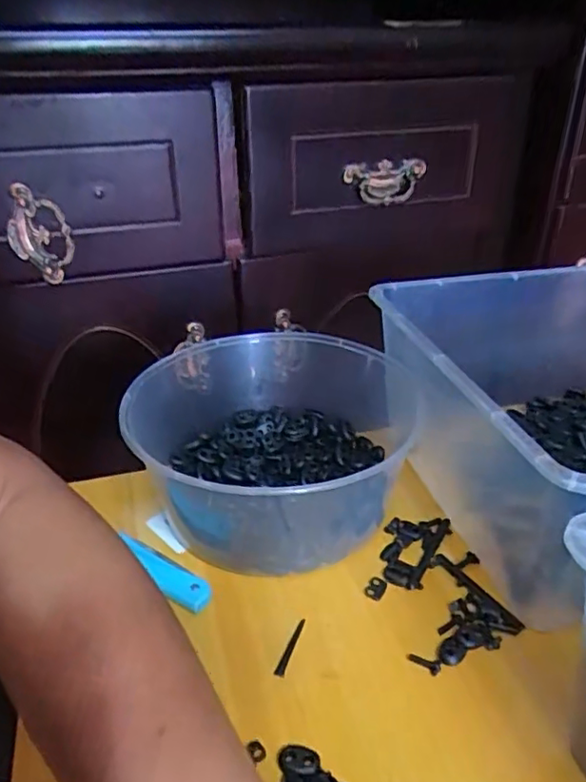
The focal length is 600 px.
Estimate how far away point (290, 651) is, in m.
0.38
